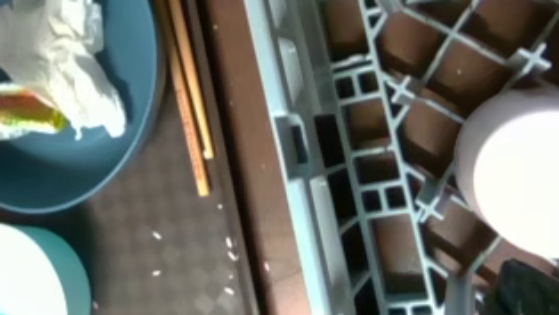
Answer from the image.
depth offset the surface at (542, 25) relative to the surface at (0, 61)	-2.7 inches
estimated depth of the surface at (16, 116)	15.3 inches
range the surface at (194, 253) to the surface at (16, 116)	6.2 inches
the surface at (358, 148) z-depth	13.8 inches
